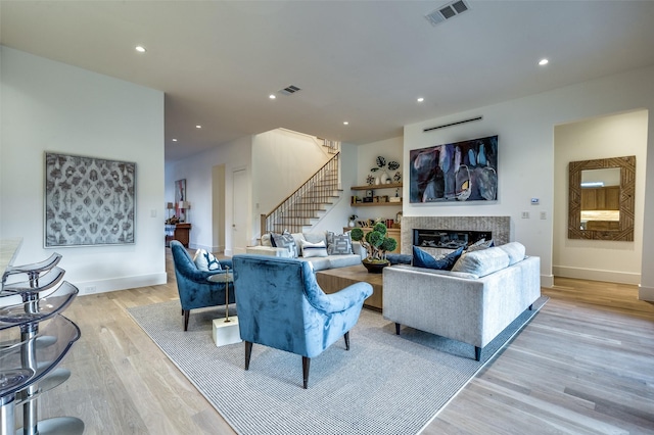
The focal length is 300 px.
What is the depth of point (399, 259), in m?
4.234
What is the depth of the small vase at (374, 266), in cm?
375.4
